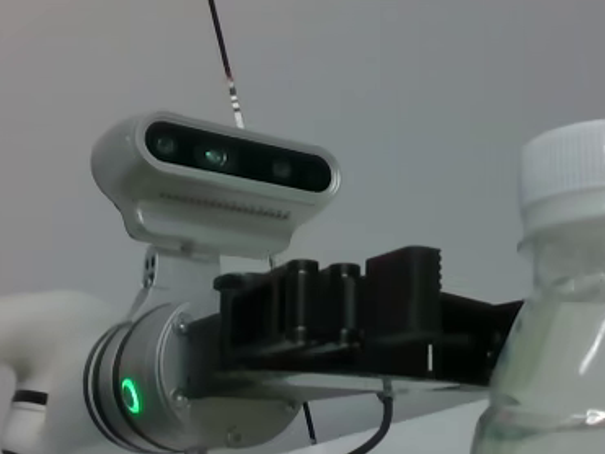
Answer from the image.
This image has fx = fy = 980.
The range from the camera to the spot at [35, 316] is 45.3 cm.
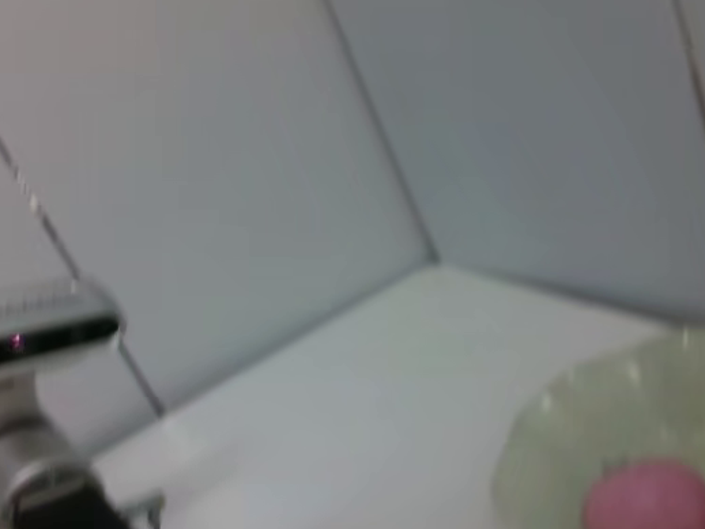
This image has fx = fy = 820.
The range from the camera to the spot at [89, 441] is 83.7 cm.
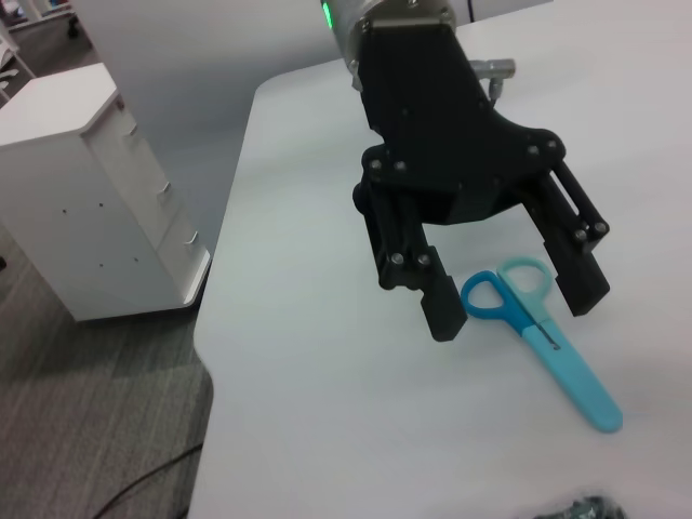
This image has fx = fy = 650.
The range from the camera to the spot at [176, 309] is 176.5 cm.
